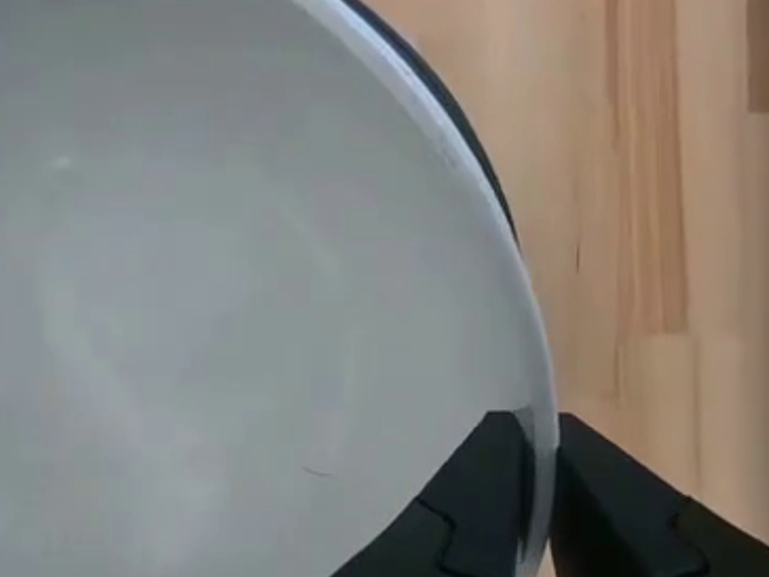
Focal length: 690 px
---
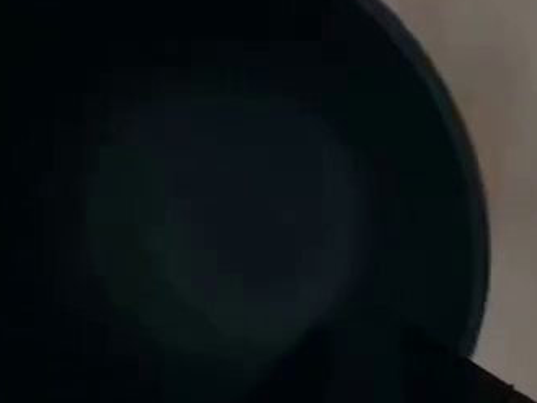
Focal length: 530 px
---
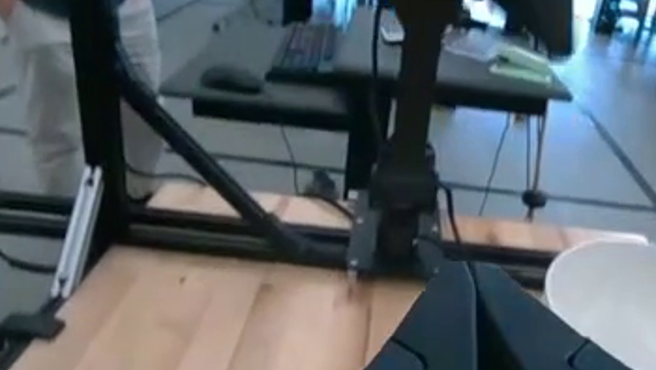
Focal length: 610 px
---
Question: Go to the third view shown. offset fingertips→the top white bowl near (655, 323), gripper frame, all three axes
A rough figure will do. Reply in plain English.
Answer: 17 centimetres right, 20 centimetres down and 30 centimetres forward from the fingertips.

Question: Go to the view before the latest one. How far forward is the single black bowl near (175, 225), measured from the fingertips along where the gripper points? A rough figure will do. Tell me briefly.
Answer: Looks like 8 centimetres.

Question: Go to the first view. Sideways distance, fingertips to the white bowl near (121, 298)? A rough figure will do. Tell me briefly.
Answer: Around 8 centimetres left.

